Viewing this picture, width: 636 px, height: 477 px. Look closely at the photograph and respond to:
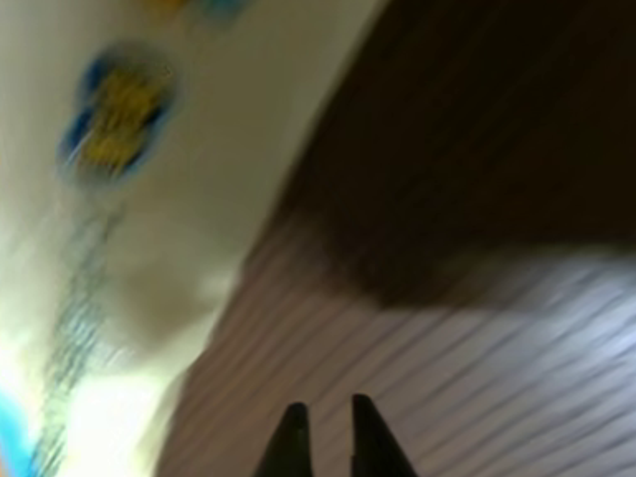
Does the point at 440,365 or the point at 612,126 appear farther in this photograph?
the point at 440,365

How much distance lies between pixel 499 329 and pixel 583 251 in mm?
22

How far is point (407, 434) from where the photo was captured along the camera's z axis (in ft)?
0.410

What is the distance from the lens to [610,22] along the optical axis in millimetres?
81

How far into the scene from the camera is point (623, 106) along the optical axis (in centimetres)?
8.4

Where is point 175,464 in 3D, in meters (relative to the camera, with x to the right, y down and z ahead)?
(-0.044, 0.070, 0.164)

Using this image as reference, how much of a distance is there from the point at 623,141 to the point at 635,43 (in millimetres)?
15

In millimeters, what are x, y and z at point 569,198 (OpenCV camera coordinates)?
(43, -7, 92)

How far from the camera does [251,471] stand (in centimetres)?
15.1

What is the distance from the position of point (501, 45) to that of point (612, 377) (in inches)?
2.56

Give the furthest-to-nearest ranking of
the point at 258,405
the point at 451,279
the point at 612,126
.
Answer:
the point at 258,405 > the point at 451,279 > the point at 612,126

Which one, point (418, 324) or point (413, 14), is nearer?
point (413, 14)

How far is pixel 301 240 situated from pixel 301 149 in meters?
0.020

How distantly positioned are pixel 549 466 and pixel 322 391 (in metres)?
0.052

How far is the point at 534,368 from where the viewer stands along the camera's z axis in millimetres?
107

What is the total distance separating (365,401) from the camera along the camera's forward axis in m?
0.088

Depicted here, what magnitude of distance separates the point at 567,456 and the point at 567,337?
29mm

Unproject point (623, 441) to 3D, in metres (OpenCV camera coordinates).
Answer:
(0.061, 0.040, 0.105)

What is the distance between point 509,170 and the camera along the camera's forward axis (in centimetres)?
9.4

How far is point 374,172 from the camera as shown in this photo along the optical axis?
0.341 ft

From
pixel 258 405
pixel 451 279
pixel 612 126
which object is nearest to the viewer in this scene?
pixel 612 126

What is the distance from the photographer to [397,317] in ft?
0.375

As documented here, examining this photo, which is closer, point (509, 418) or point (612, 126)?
point (612, 126)
